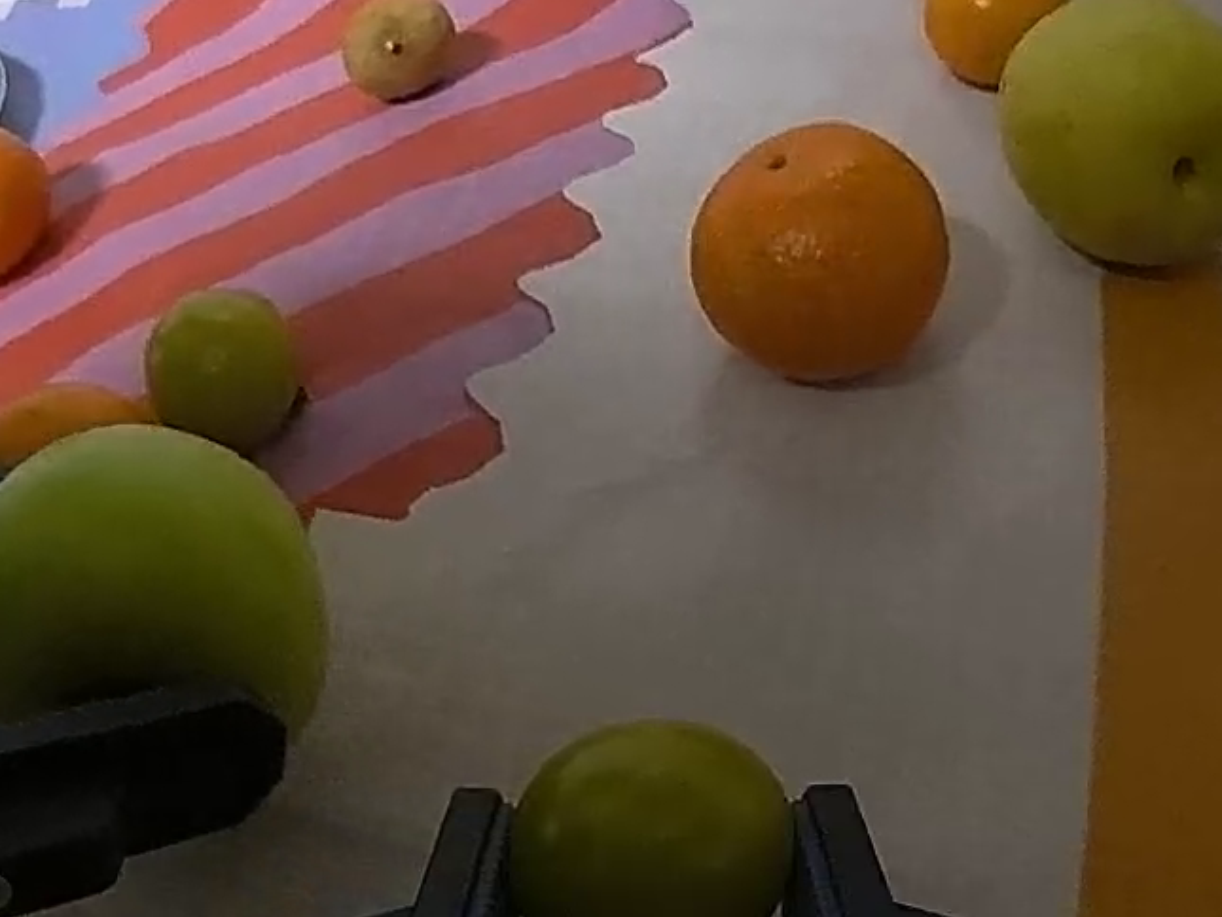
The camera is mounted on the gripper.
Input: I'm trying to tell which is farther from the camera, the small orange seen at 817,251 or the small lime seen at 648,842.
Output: small orange
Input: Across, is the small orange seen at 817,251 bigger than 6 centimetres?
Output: no
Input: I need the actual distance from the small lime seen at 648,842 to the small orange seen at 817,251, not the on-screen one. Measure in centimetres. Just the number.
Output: 10.0
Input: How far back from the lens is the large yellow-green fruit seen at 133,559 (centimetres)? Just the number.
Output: 11.9
